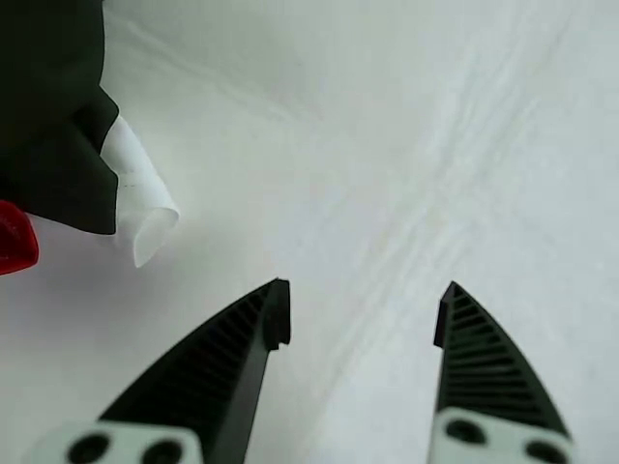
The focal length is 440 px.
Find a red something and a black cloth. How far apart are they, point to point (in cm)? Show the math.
Red something: at (14, 237), depth: about 19.2 cm
Black cloth: at (48, 107), depth: about 15.8 cm
Offset in the image plane: about 5.9 cm
Depth offset = 19.2 - 15.8 = 3.4 cm
Total distance = sqrt(offset in the image plane^2 + depth offset^2) = sqrt(5.9^2 + 3.4^2) = 6.8 cm
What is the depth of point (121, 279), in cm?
21.8
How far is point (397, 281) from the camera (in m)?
0.215
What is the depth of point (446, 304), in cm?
12.0
